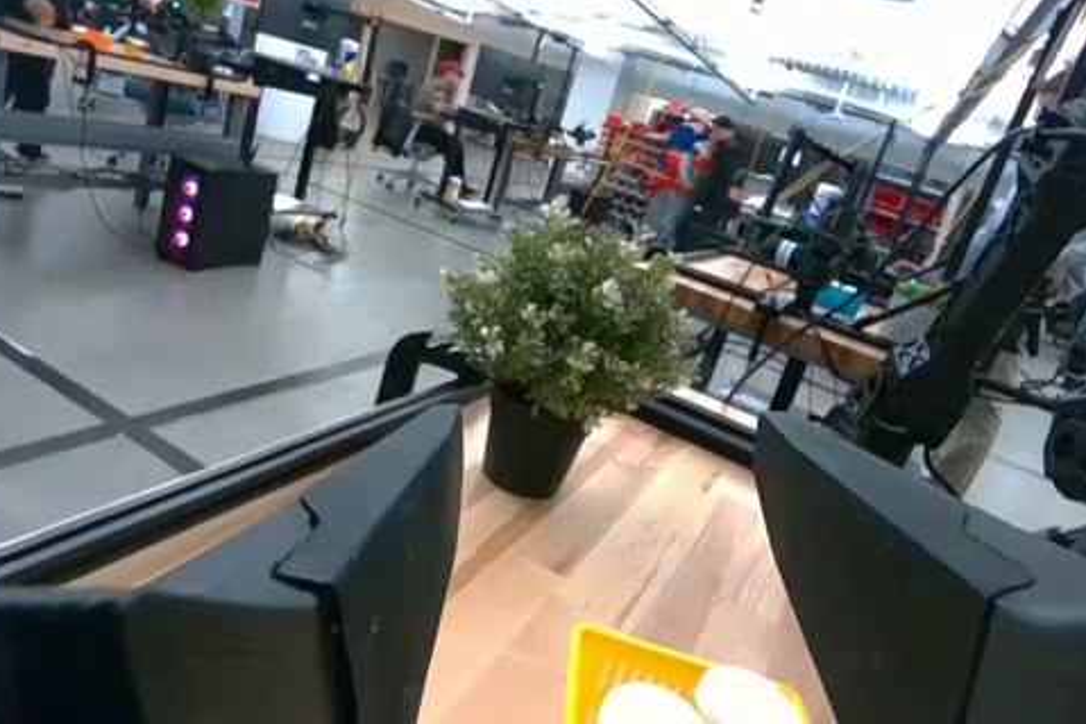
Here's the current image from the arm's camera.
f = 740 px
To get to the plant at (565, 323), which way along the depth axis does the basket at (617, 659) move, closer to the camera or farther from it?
farther

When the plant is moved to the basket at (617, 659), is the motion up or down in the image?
down

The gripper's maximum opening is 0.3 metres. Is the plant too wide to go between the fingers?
No.

